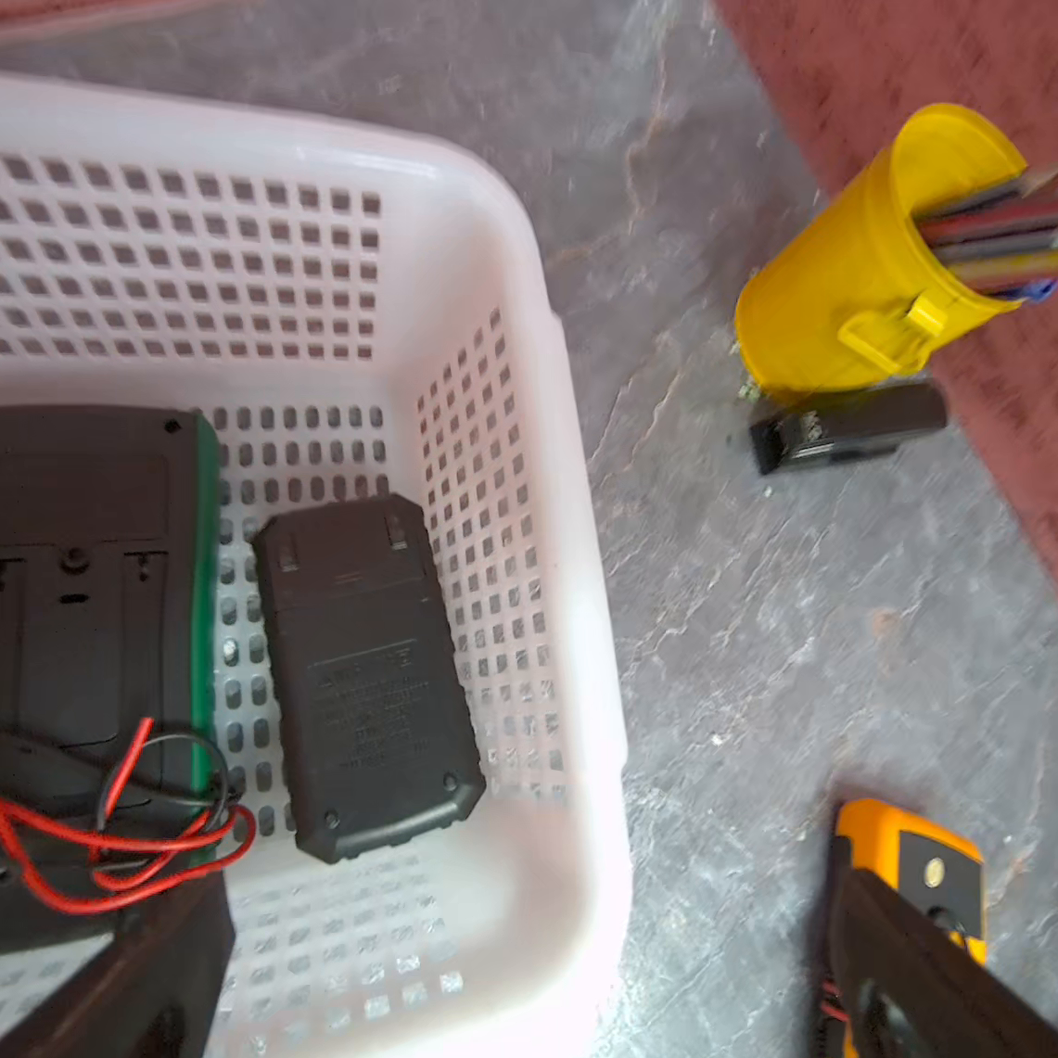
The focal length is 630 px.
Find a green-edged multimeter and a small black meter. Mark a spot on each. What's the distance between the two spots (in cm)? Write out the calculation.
Green-edged multimeter: pixel (65, 596), depth ≈ 21.2 cm
Small black meter: pixel (363, 671), depth ≈ 22.2 cm
Offset in the image plane ≈ 10.2 cm
Depth offset = 22.2 − 21.2 = 1.0 cm
Total distance = √(offset in the image plane² + depth offset²) = √(10.2² + 1.0²) = 10.2 cm
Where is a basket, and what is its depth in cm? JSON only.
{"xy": [123, 122], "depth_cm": 18.6}
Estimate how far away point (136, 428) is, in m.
0.233
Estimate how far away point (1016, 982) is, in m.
0.341
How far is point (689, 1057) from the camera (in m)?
0.281
